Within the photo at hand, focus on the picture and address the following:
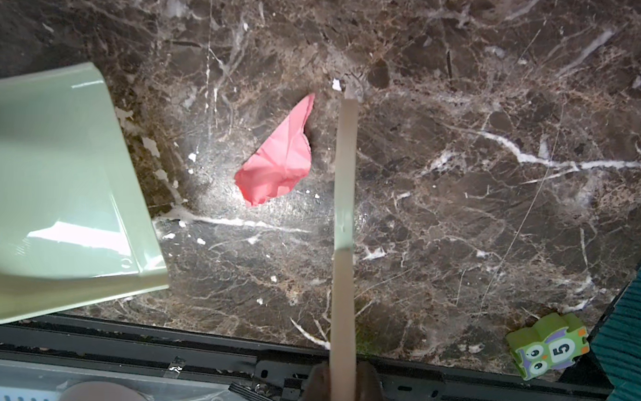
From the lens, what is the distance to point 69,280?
23.3cm

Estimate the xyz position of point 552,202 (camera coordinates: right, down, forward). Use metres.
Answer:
(0.196, 0.001, 0.254)

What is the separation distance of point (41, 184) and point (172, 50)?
4.57 inches

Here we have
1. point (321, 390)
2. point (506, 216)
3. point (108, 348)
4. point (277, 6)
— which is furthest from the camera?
point (108, 348)

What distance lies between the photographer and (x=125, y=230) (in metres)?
0.230

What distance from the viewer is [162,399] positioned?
32.5cm

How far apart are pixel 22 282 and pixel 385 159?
264mm

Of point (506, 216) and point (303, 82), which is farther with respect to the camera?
point (506, 216)

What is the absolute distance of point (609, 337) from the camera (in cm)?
36.0

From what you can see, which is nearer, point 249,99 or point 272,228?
point 249,99

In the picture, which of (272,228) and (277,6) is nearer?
(277,6)

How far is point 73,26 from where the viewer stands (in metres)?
0.204

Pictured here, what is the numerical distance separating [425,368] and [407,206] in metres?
0.172

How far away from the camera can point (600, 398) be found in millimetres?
353

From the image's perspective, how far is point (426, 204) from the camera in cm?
25.3

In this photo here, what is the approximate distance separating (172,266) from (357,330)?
0.576ft

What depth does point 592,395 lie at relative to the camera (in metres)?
0.351

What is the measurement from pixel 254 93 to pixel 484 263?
0.774ft

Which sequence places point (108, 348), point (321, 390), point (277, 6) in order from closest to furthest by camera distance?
point (321, 390) → point (277, 6) → point (108, 348)

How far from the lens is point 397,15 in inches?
7.97

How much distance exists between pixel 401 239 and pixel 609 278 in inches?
8.35

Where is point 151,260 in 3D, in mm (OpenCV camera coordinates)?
(-122, 41, 236)

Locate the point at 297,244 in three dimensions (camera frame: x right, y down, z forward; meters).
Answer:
(-0.018, 0.035, 0.266)
